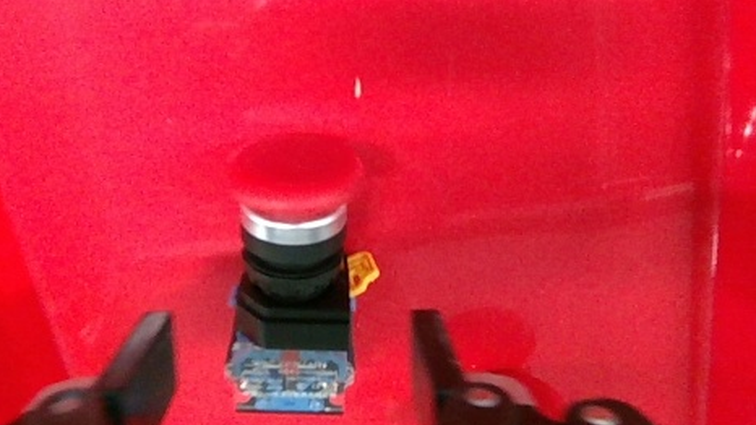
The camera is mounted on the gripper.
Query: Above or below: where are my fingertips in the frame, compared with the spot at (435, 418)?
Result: above
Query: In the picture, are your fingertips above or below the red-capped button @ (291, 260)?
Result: below
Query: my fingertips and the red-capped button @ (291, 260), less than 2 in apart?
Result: yes
